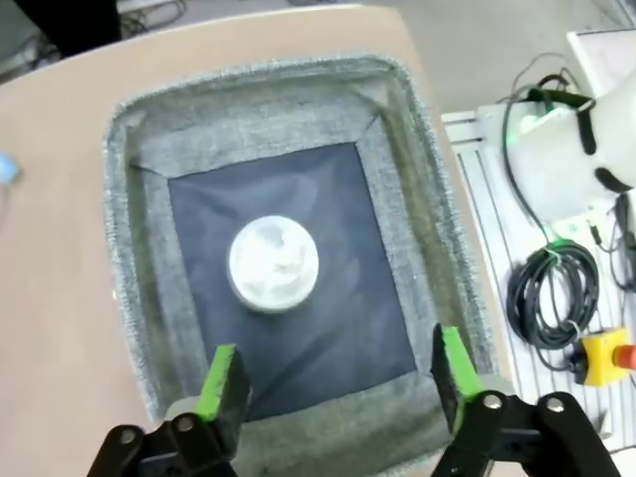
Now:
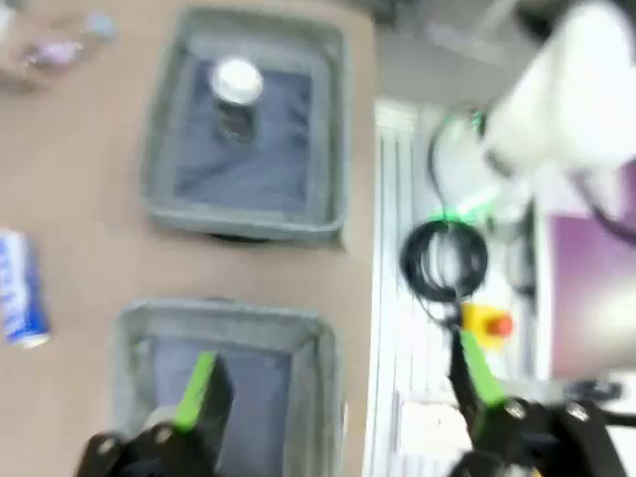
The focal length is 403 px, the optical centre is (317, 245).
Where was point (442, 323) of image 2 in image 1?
[563, 369]
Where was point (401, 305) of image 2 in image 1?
[520, 368]
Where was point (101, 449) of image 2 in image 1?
on the gripper
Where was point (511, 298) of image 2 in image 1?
[621, 302]
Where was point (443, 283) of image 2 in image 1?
[558, 322]
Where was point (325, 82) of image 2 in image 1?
[379, 142]
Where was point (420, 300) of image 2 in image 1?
[538, 352]
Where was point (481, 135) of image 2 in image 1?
[585, 145]
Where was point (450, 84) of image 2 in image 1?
[438, 23]
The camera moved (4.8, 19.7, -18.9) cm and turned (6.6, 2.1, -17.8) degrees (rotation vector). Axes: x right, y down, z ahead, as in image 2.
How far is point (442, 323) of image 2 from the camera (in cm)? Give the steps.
In image 1: (563, 369)
Lens distortion: too large to triangulate
Depth ≈ 67.0 cm
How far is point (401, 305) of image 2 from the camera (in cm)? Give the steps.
In image 1: (520, 368)
Lens distortion: too large to triangulate
Depth ≈ 65.9 cm
